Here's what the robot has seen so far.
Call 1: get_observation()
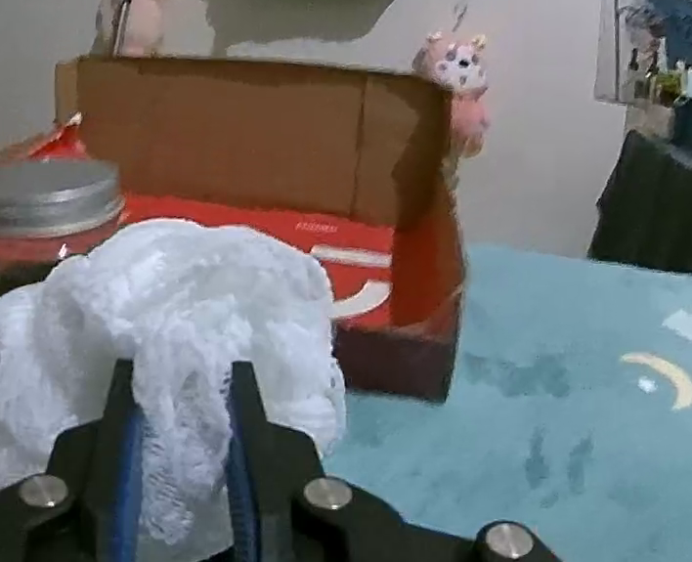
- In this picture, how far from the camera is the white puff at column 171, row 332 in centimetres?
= 10.9
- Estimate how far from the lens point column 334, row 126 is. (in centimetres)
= 51.6
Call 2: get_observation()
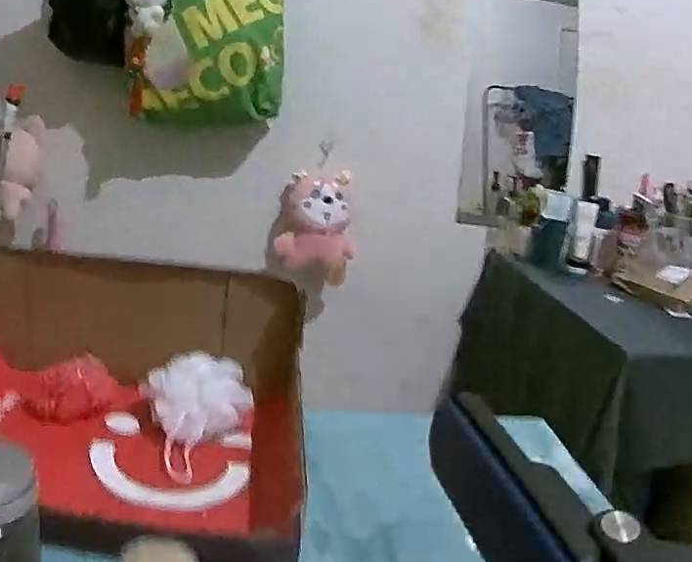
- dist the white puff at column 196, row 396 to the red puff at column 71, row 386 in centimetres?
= 11.2
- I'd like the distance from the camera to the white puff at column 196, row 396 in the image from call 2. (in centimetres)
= 50.9
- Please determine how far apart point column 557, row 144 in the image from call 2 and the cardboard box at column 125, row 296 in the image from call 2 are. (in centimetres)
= 118.5
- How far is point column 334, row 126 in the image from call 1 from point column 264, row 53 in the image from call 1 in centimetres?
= 86.7
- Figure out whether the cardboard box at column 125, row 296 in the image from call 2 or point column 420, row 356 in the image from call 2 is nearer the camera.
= cardboard box at column 125, row 296 in the image from call 2
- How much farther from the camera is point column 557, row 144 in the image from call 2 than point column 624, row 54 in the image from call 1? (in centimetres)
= 22.2
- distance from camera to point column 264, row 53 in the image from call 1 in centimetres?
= 127.8
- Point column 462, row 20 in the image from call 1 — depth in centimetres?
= 120.4
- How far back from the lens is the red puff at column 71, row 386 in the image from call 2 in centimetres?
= 48.1
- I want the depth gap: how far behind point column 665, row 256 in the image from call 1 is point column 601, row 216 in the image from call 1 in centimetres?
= 34.6
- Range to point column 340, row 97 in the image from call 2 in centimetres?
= 132.6
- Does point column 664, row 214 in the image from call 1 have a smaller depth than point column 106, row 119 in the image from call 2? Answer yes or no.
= yes
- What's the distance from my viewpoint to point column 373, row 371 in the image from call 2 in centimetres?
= 150.7
